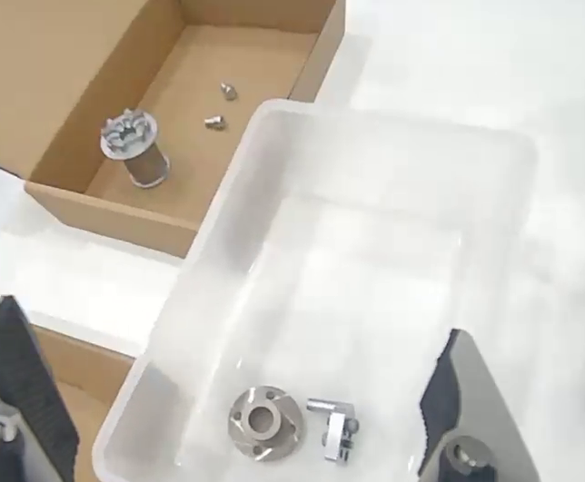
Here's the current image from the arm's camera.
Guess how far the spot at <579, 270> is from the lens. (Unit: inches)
14.2 inches

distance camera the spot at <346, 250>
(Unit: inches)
15.2 inches

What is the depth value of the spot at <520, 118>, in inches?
17.5 inches

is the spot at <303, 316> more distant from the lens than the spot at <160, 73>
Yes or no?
No

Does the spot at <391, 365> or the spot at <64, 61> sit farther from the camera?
The spot at <64, 61>

